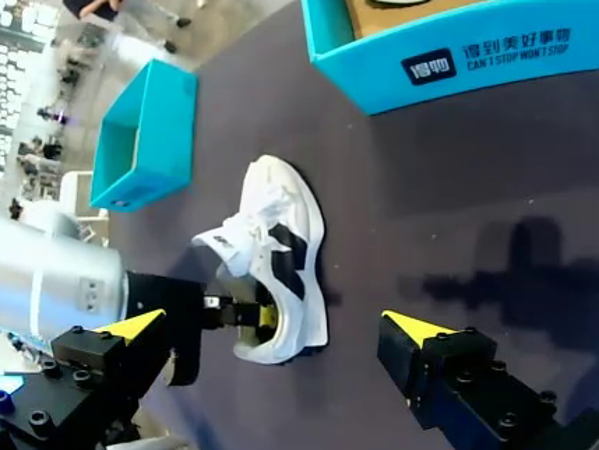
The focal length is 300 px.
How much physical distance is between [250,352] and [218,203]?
0.309 metres

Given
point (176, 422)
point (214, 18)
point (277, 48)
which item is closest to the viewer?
point (277, 48)

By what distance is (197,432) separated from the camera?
1.759 ft

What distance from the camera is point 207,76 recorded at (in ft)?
2.065

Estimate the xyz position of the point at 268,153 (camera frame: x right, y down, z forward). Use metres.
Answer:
(-0.051, -0.120, 0.480)

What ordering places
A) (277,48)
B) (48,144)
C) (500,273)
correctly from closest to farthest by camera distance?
1. (500,273)
2. (277,48)
3. (48,144)

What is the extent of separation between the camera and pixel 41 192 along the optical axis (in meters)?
4.393

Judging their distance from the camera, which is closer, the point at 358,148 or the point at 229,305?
the point at 229,305

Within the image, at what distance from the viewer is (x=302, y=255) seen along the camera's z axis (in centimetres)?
37.8

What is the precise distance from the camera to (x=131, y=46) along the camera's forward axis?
11.238 ft

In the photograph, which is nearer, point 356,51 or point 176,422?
point 356,51

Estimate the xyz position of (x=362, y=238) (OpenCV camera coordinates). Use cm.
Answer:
(8.1, 1.7, 37.2)

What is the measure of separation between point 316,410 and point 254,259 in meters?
0.255

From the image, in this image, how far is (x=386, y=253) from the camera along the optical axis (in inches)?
13.82

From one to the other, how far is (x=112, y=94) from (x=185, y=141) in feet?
14.159

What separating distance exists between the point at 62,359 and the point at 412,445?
40.8cm

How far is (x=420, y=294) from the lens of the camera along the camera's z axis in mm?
320

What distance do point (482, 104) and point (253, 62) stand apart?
44.4 cm

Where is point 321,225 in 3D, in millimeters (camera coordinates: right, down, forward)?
(30, 1, 399)

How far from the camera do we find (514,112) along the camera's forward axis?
261mm

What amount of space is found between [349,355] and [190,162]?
509mm

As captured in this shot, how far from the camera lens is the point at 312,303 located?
372 mm

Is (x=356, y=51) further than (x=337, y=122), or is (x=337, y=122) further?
(x=337, y=122)
